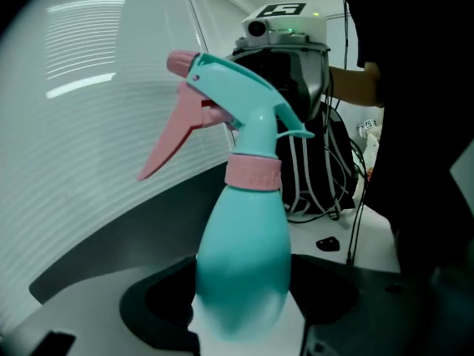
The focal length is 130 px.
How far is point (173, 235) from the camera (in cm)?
34.1
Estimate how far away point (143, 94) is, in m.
0.26
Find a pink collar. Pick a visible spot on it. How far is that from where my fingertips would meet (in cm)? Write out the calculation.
Where the fingertips would meet: pixel (250, 252), depth ≈ 11.0 cm
Pink collar: pixel (254, 173), depth ≈ 5.7 cm
Ahead = object depth - fingertip depth = 5.7 - 11.0 = -5.3 cm
Right of the fingertips ≈ -0.2 cm
Down from the fingertips ≈ -6.3 cm
Distance = √(ahead² + right² + down²) = √((-5.3)² + (-0.2)² + (-6.3)²) = 8.2 cm
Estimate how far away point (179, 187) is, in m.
0.35
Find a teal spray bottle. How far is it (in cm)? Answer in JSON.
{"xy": [244, 256], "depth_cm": 5.8}
